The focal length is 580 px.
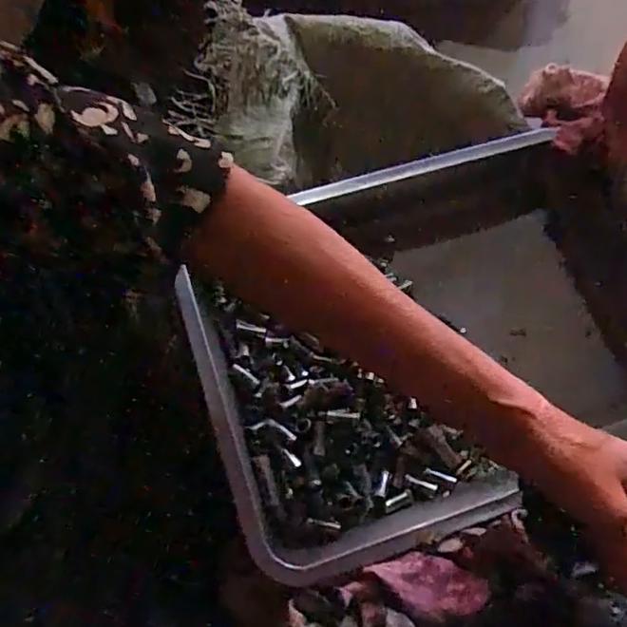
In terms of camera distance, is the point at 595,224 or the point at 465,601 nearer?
the point at 465,601

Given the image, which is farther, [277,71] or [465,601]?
[277,71]

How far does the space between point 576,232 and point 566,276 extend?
0.039 m

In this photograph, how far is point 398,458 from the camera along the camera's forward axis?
0.441m

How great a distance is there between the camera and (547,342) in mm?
507

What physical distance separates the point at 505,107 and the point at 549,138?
7.1 centimetres

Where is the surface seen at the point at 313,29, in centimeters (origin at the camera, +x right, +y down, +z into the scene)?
(0.0, -27.2, 55.2)

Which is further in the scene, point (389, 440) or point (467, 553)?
point (389, 440)

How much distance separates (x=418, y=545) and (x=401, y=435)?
0.263 ft

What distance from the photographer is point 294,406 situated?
43.8 cm

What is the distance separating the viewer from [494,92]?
544 mm

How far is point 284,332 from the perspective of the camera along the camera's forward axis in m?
0.460

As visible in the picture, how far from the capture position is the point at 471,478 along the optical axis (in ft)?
1.478

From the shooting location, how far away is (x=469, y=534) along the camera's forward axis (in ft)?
1.318

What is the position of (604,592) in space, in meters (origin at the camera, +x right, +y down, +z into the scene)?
(0.182, 0.174, 0.359)

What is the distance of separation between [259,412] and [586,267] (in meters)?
0.302

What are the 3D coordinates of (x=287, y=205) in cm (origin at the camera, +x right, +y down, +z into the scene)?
(-1.4, -5.7, 30.5)

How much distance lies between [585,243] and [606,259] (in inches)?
0.85

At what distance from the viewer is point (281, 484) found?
1.387 ft

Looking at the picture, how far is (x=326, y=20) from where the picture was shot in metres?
0.547

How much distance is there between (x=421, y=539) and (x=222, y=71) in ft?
1.386

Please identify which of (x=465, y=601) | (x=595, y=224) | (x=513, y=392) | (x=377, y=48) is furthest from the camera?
(x=377, y=48)

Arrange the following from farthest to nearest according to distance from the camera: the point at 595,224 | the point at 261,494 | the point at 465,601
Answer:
the point at 595,224
the point at 261,494
the point at 465,601
